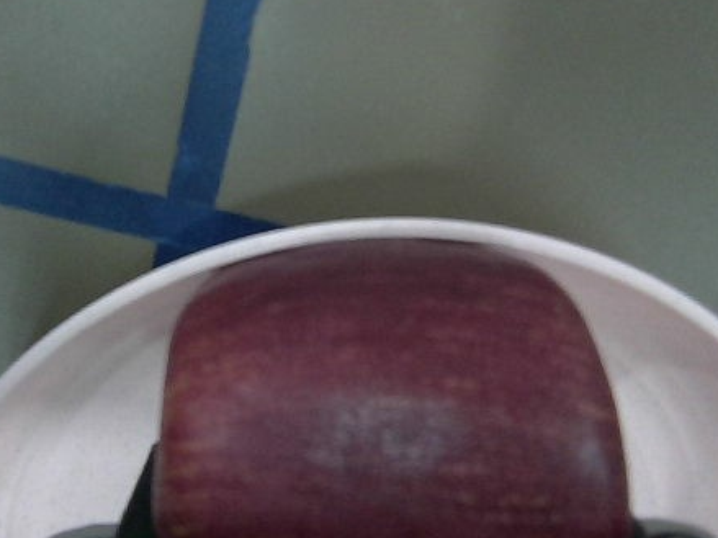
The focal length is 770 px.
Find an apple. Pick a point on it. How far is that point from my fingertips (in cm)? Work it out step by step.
Where the fingertips would meet: pixel (362, 475), depth ~ 15.9 cm
Apple: pixel (390, 493), depth ~ 10.3 cm
Ahead = object depth - fingertip depth = 10.3 - 15.9 = -5.6 cm
Right of the fingertips ~ 0.0 cm
Down from the fingertips ~ -1.1 cm
Straight-line distance = sqrt(ahead**2 + right**2 + down**2) = sqrt((-5.6)**2 + 0.0**2 + (-1.1)**2) = 5.7 cm
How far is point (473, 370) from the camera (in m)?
0.106
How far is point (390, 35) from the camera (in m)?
0.143
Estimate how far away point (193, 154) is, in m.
0.151
